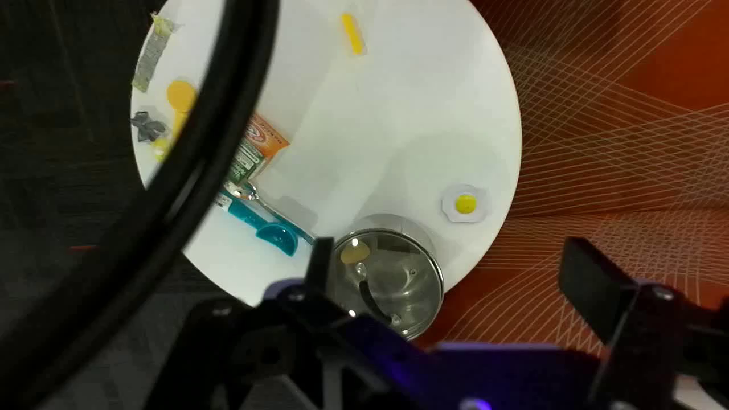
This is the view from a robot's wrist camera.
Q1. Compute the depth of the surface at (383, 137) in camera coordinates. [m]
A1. approx. 0.55 metres

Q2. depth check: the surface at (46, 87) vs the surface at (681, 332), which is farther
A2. the surface at (46, 87)

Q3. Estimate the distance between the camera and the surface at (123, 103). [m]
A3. approx. 1.45 metres

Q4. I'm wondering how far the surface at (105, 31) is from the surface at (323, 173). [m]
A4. approx. 1.25 metres

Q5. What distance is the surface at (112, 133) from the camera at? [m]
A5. approx. 1.50 metres

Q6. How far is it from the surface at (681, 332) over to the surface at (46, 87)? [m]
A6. approx. 1.88 metres

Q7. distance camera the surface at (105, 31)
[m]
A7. approx. 1.37 metres

